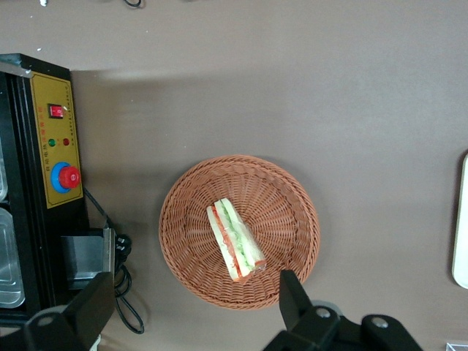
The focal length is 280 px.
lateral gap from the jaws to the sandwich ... right 2.5 cm
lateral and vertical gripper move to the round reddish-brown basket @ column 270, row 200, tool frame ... right 8.0 cm / down 4.9 cm
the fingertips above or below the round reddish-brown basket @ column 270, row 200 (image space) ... below
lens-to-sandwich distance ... 45.8 cm
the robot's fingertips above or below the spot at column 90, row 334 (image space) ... above
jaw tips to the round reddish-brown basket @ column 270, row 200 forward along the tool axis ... 36.6 cm
